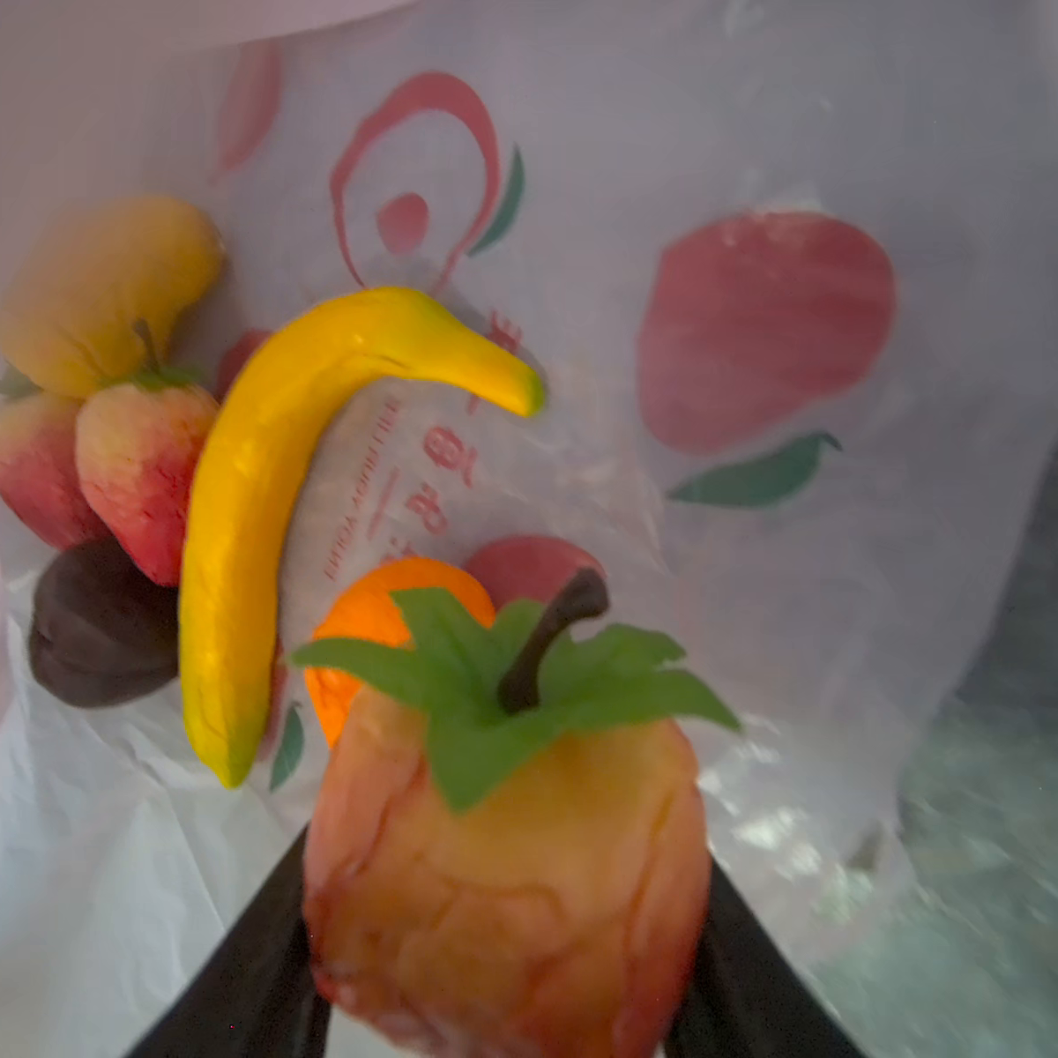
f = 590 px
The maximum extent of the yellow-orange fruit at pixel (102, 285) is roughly 80 mm.
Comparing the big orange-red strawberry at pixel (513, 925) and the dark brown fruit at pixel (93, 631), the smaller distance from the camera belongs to the big orange-red strawberry.
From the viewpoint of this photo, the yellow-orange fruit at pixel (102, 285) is 207 mm away.
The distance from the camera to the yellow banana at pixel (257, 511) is 202 mm.
